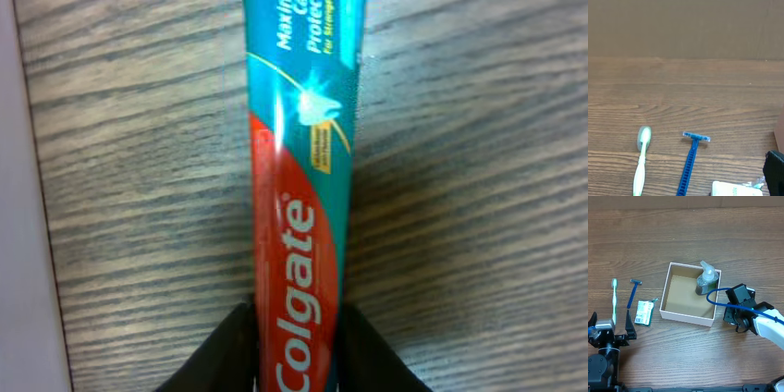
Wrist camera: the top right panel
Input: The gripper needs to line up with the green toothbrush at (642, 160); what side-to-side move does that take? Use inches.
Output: Left by 1.5 inches
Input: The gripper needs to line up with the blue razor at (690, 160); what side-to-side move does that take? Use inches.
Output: Right by 1.2 inches
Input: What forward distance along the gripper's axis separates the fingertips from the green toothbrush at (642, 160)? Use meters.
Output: ~0.129 meters
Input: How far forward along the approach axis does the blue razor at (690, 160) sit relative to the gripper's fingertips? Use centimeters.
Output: ~13.8 centimeters
